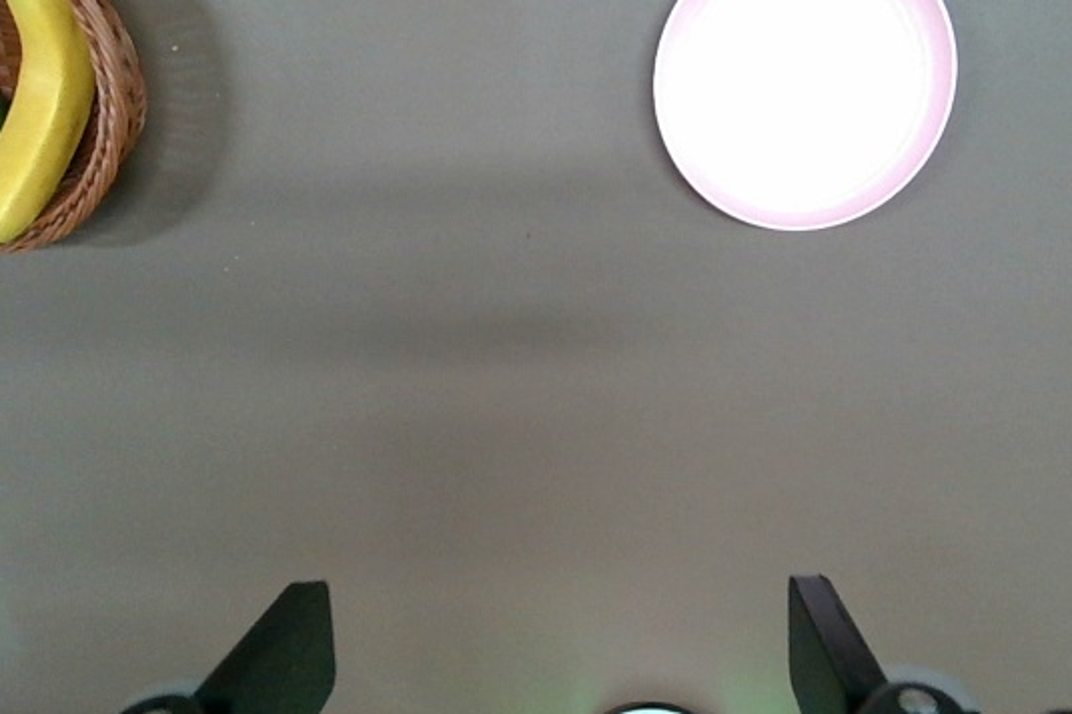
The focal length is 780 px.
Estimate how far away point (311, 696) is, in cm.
14.0
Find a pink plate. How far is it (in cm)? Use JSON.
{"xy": [802, 77], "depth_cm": 52.3}
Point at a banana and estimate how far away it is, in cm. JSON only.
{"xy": [27, 85], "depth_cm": 51.7}
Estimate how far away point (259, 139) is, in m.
0.57
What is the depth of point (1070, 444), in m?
0.59
